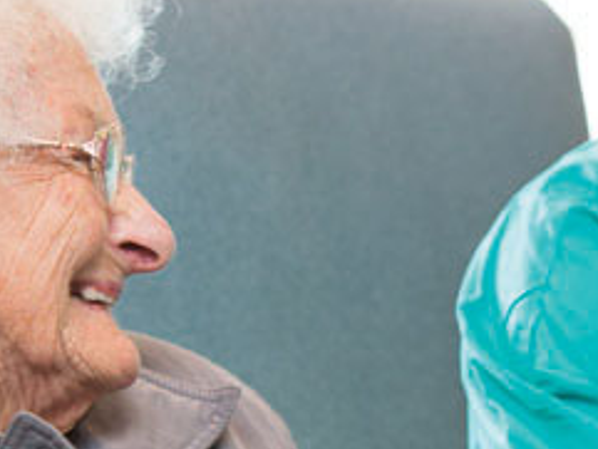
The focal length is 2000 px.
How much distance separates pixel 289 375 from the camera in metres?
1.79

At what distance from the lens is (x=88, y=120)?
4.31 feet

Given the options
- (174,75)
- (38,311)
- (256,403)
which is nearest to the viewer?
(38,311)

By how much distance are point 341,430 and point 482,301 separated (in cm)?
32

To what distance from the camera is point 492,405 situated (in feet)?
4.83

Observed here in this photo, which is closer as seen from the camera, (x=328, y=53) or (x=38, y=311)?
(x=38, y=311)

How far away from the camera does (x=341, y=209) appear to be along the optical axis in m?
1.85

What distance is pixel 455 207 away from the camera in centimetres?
192

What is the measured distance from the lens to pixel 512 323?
1474 millimetres

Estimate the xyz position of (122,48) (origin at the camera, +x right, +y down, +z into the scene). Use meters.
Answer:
(-0.12, -0.12, 1.43)

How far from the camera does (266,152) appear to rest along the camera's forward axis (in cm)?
183

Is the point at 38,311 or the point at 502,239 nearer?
the point at 38,311

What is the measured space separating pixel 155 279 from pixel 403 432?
0.27m

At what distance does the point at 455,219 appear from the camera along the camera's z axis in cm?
191

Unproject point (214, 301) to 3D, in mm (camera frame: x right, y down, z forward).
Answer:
(-74, 68, 1773)

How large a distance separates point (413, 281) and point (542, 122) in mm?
249

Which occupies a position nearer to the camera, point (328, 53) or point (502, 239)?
point (502, 239)

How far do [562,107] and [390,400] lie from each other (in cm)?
39

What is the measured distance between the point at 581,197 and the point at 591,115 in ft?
4.43

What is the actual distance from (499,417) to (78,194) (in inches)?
14.5

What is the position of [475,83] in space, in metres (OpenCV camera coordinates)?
(0.17, -0.14, 1.97)

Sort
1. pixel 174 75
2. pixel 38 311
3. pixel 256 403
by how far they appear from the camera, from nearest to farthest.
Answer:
pixel 38 311, pixel 256 403, pixel 174 75

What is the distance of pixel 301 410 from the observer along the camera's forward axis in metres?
1.79
